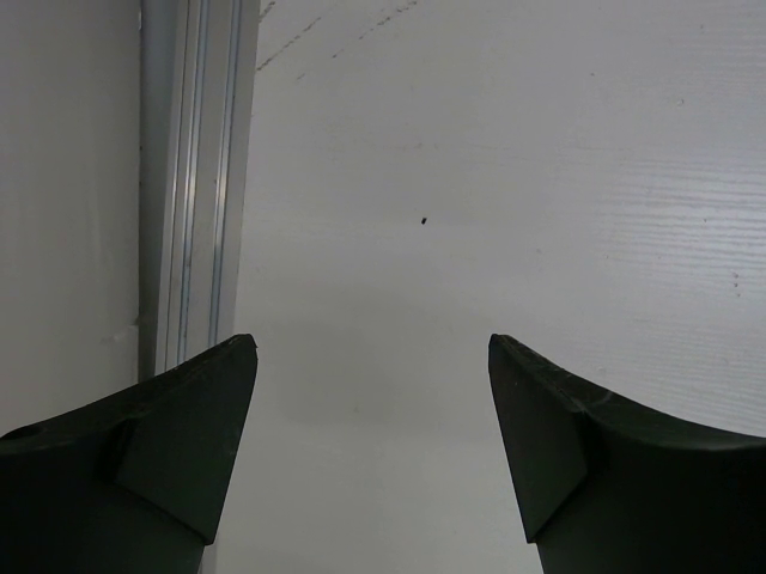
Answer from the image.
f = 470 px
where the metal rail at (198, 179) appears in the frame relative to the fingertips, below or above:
above
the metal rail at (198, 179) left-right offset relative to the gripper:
left: 14 centimetres
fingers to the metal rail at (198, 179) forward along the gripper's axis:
22 centimetres
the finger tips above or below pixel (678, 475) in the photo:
above
